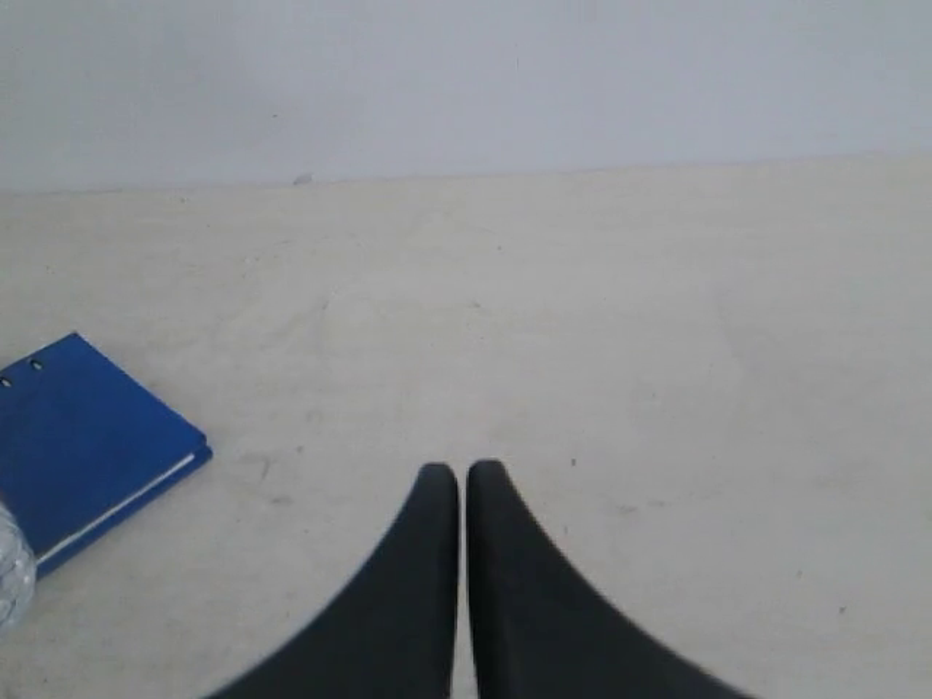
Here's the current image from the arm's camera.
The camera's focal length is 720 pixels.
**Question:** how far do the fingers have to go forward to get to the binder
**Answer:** About 26 centimetres.

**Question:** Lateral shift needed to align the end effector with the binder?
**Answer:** Left: 21 centimetres.

